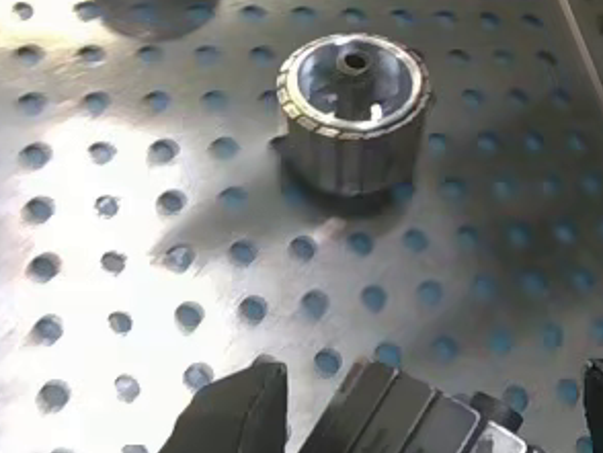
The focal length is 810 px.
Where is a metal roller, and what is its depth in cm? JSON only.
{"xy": [353, 89], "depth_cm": 19.9}
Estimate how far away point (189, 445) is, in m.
0.082
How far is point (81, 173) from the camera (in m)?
0.190
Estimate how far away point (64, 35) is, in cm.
20.5
